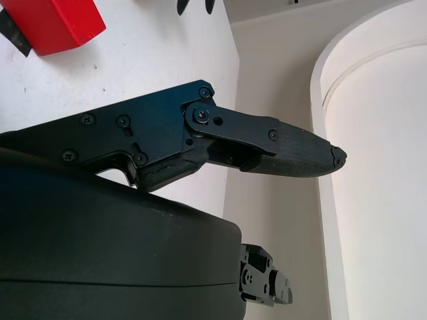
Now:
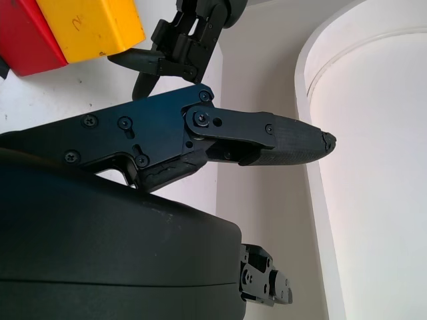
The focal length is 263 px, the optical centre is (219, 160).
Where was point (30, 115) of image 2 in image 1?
[46, 91]
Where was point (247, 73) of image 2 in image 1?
[264, 77]
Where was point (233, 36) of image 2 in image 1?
[252, 41]
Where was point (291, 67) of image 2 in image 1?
[308, 73]
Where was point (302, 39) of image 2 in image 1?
[321, 46]
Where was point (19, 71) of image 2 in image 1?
[39, 50]
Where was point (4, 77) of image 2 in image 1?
[26, 55]
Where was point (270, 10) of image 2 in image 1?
[291, 17]
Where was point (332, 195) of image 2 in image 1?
[342, 202]
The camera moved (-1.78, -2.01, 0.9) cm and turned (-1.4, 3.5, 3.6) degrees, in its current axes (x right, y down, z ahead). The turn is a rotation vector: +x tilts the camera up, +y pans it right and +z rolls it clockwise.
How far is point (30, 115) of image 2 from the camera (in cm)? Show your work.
Same point in image 1: (46, 91)
Lens distortion: small
Corrected for the turn = (46, 91) rotated by (1.4, -3.5, -3.6) degrees = (16, 93)
Parallax in y = 93 − 115 = -22 px
Pixels from centre = 93 − 160 = -67 px
Depth = (focal length × move down − pixels from centre × move ahead) ÷ parallax = (263 × (-2.01) − (-67) × 0.9) ÷ (-22) = (-528.63 − (-60.3)) ÷ (-22) = -468.33 ÷ (-22) = 21.3 cm
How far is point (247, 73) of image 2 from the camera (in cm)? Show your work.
Same point in image 1: (264, 77)
Lens distortion: small
Corrected for the turn = (264, 77) rotated by (1.4, -3.5, -3.6) degrees = (242, 68)
Parallax in x = 242 − 247 = -5 px, too small to triangulate
Depth ≈ 105.6 cm
